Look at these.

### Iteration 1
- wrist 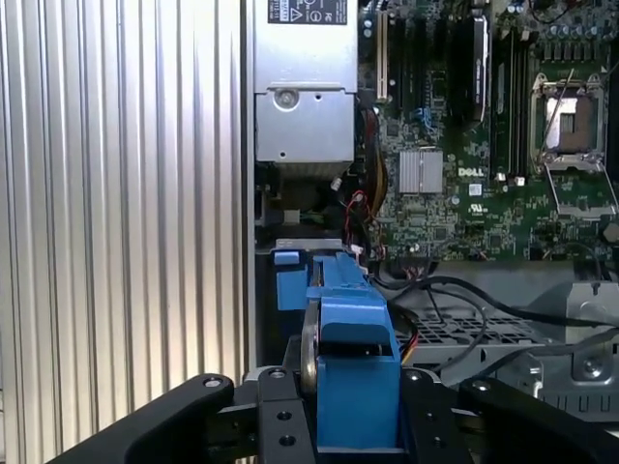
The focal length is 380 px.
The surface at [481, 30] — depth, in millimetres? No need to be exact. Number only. 315

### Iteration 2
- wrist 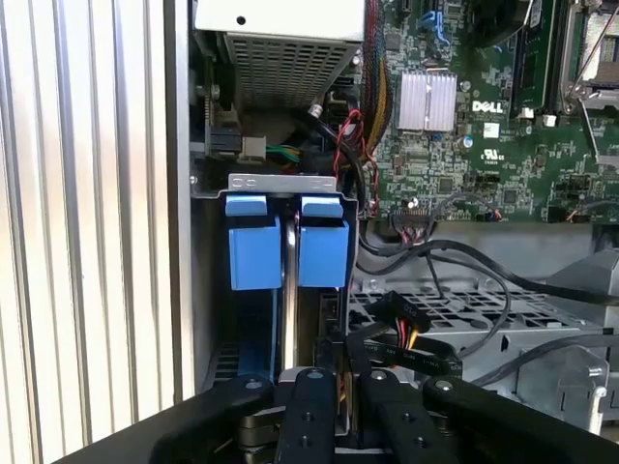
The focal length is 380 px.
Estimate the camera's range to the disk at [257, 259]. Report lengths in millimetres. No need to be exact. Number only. 160
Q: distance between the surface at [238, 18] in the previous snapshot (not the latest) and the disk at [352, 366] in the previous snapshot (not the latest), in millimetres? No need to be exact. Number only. 401
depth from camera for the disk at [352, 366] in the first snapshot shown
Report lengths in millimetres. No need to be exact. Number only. 112
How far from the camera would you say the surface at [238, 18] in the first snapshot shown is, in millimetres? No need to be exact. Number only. 398
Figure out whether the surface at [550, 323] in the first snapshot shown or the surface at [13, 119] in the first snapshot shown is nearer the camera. surface at [550, 323] in the first snapshot shown
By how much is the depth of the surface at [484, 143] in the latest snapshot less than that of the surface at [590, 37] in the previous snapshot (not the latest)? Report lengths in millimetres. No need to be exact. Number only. 76
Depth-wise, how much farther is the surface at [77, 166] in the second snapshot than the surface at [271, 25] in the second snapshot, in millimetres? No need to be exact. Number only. 152
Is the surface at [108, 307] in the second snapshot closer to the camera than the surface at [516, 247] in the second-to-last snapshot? Yes
